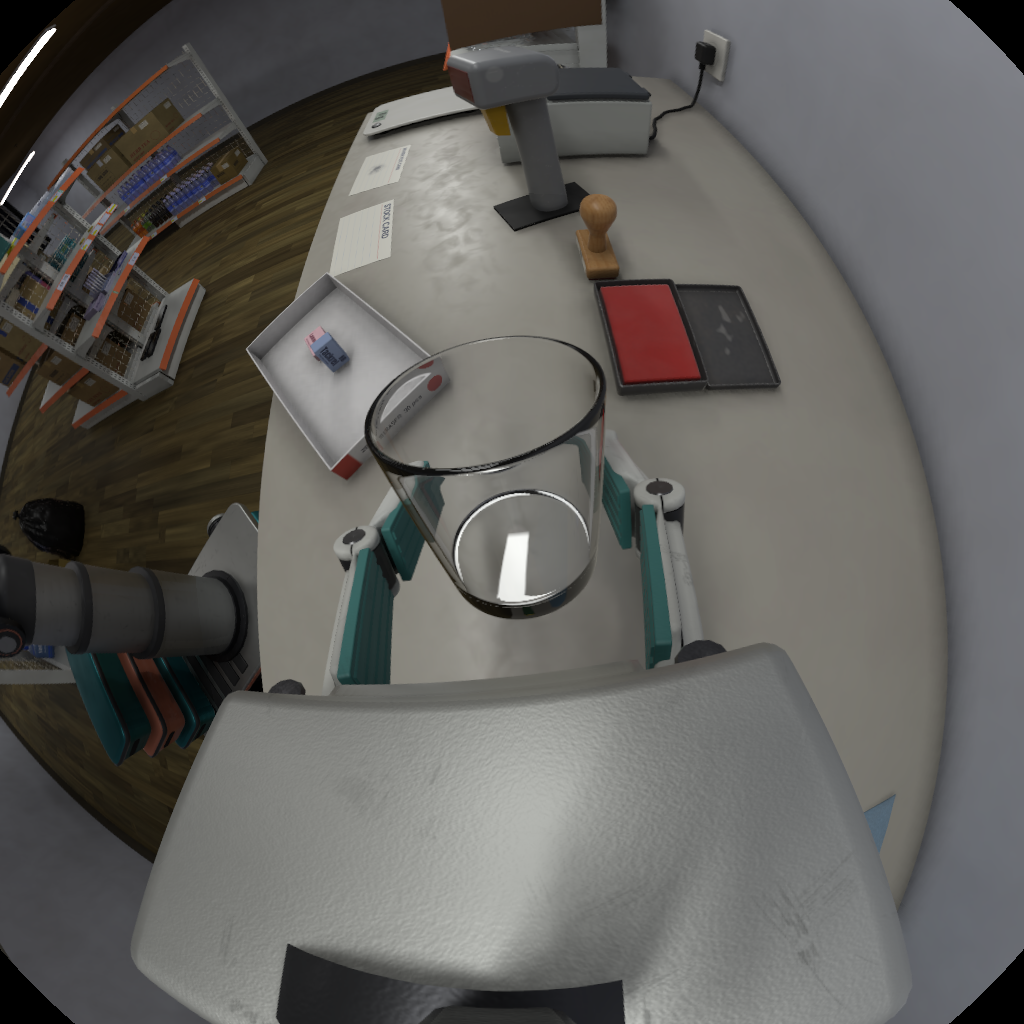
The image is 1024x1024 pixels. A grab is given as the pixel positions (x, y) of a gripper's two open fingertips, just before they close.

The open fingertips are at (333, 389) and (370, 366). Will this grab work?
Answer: No

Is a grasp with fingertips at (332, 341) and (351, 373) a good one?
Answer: Yes

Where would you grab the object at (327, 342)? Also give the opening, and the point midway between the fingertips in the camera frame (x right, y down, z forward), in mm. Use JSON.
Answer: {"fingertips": [[312, 384], [362, 337]], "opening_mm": 62, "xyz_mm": [-158, -137, 326]}

